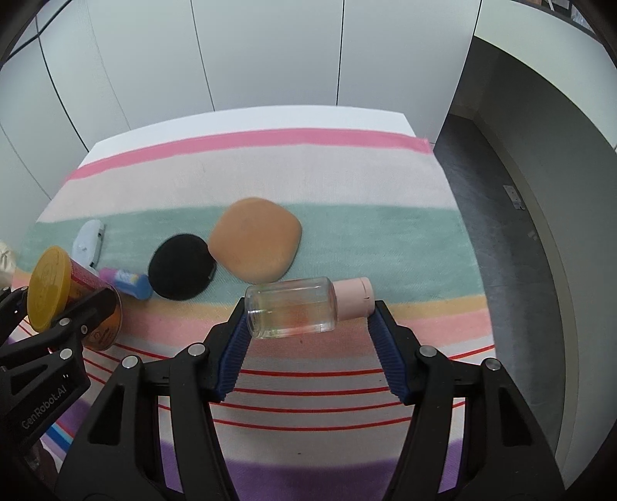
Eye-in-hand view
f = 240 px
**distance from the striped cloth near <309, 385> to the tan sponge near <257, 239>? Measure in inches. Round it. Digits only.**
4

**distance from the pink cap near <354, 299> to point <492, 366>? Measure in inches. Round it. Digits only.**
3

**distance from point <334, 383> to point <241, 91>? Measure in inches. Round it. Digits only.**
35

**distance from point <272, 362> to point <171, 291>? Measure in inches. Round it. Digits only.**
3

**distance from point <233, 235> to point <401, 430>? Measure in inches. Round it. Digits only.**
7

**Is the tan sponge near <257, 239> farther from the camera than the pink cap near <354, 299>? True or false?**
True.

